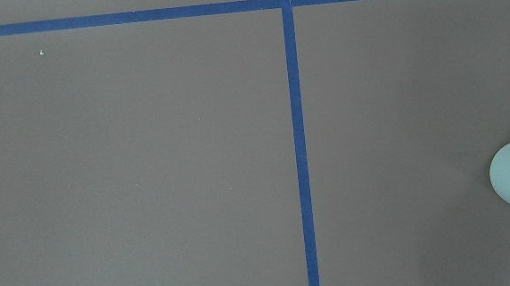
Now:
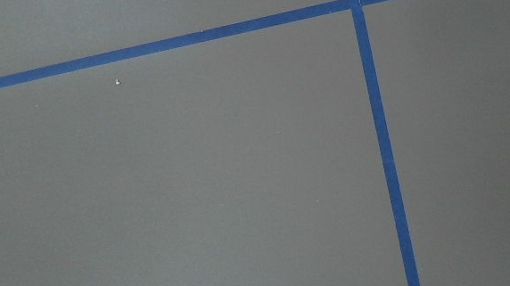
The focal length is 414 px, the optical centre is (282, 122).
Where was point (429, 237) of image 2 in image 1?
[331, 231]
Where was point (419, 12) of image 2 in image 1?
[344, 19]
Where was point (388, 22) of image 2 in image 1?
[314, 25]
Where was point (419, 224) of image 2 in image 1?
[323, 219]
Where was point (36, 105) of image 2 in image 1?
out of view
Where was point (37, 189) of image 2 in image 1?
out of view
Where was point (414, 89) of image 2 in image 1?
[332, 91]
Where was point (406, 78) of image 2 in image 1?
[325, 80]
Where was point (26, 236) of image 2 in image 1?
out of view
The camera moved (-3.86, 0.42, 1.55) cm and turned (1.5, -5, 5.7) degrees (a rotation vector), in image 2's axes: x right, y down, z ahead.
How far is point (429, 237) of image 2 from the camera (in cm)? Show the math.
Same point in image 1: (331, 231)
Lens distortion: small
With the camera's turn undone = (331, 231) rotated by (-1.5, 5, -5.7) degrees = (380, 237)
Disparity in x = 380 - 429 = -49 px
Pixels from centre = 380 - 282 = 98 px
Depth = (focal length · move right - pixels from centre · move ahead) / disparity = (414 · (-3.86) - 98 · 1.55) / (-49) = (-1598.04 - 151.9) / (-49) = -1749.94 / (-49) = 35.7 cm
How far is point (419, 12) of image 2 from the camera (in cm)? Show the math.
Same point in image 1: (344, 19)
Lens distortion: small
With the camera's turn undone = (344, 19) rotated by (-1.5, 5, -5.7) degrees = (371, 21)
Disparity in x = 371 - 419 = -48 px
Pixels from centre = 371 - 282 = 89 px
Depth = (focal length · move right - pixels from centre · move ahead) / disparity = (414 · (-3.86) - 89 · 1.55) / (-48) = (-1598.04 - 137.95) / (-48) = -1735.99 / (-48) = 36.2 cm
